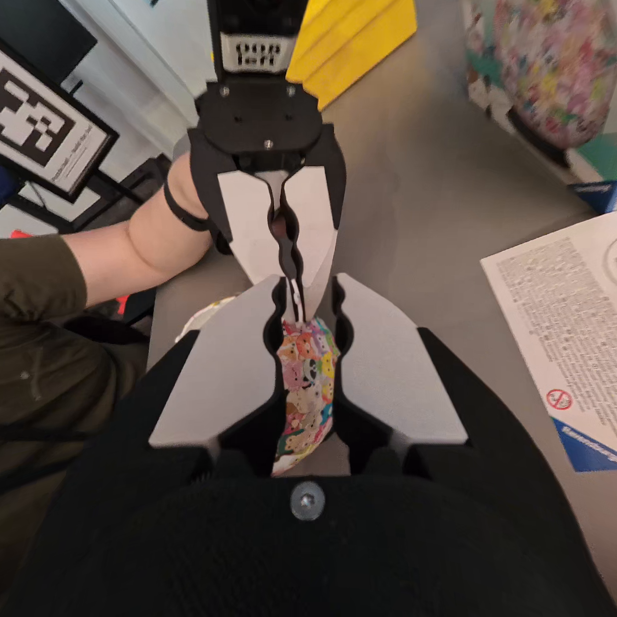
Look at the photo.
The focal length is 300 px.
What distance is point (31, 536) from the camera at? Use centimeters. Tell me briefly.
In camera coordinates, point (31, 536) has a depth of 33 cm.
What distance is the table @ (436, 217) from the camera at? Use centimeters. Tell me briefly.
In camera coordinates, the table @ (436, 217) has a depth of 27 cm.
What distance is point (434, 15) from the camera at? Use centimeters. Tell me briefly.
In camera coordinates, point (434, 15) has a depth of 38 cm.
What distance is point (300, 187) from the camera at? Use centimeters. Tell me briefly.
In camera coordinates, point (300, 187) has a depth of 17 cm.
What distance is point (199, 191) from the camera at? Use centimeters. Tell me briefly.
In camera coordinates, point (199, 191) has a depth of 16 cm.
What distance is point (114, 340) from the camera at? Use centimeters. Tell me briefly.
In camera coordinates, point (114, 340) has a depth of 67 cm.
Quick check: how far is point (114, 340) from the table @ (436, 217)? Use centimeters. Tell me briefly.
A straight line from point (114, 340) to the table @ (436, 217) would be 70 cm long.
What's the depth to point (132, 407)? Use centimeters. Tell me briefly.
From where the picture was taken, point (132, 407) is about 7 cm away.
